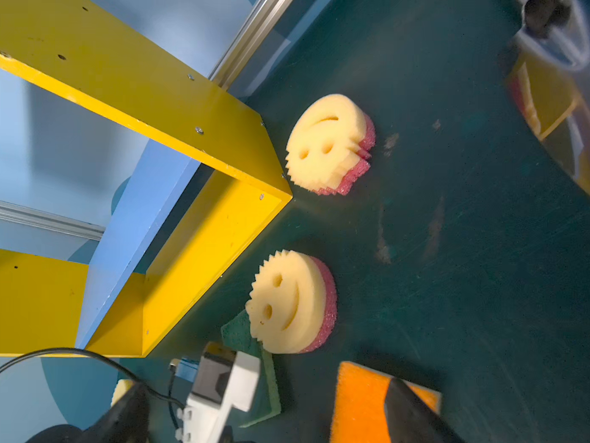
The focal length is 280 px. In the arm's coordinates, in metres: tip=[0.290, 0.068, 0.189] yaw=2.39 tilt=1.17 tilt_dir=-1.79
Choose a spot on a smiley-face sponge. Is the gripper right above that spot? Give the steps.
Smiley-face sponge: at (290, 305)
Spot straight below the gripper: (454, 385)
Offset right in the image ~ -0.117 m
Offset up in the image ~ 0.066 m
Image right, in the arm's axes = (cos(yaw), sin(yaw)) = (cos(2.39), sin(2.39)) = (-0.731, 0.683)
Image up, in the arm's axes = (-sin(yaw), cos(yaw)) = (-0.683, -0.731)
Move = offset right * image right + offset up * image up = -0.117 * (-0.731, 0.683) + 0.066 * (-0.683, -0.731) = (0.040, -0.128) m
Goal = tip + move = (0.290, 0.068) + (0.040, -0.128) = (0.330, -0.060) m
Distance to move = sqrt(0.040**2 + (-0.128)**2) = 0.134 m
Lined up (within 0.02 m)? 0.134 >= 0.02, so no
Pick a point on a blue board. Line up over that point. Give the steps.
Blue board: at (163, 172)
Spot straight below the gripper: (454, 385)
Offset right in the image ~ -0.231 m
Offset up in the image ~ 0.234 m
Image right, in the arm's axes = (cos(yaw), sin(yaw)) = (cos(2.39), sin(2.39)) = (-0.731, 0.683)
Image up, in the arm's axes = (-sin(yaw), cos(yaw)) = (-0.683, -0.731)
Move = offset right * image right + offset up * image up = -0.231 * (-0.731, 0.683) + 0.234 * (-0.683, -0.731) = (0.009, -0.329) m
Goal = tip + move = (0.290, 0.068) + (0.009, -0.329) = (0.299, -0.261) m
Distance to move = sqrt(0.009**2 + (-0.329)**2) = 0.329 m
Lined up to begin with (within 0.02 m)? 0.329 >= 0.02, so no
